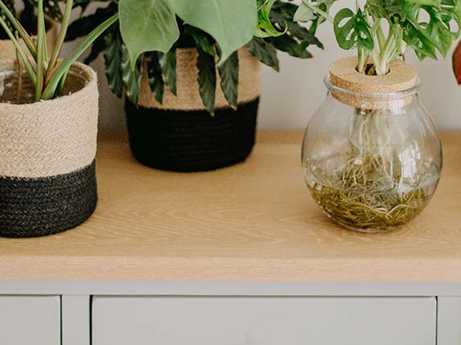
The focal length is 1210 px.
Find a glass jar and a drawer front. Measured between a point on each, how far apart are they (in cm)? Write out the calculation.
Glass jar: pixel (370, 151), depth ~ 122.9 cm
Drawer front: pixel (252, 331), depth ~ 121.8 cm
Gap in the image plane ~ 21.7 cm
Depth gap = 122.9 - 121.8 = 1.1 cm
Total distance = sqrt(gap in the image plane**2 + depth gap**2) = sqrt(21.7**2 + 1.1**2) = 21.7 cm
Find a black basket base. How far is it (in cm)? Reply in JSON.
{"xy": [25, 201], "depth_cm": 120.7}
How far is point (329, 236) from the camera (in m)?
1.23
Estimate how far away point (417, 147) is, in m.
1.23
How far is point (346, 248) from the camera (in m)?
1.20
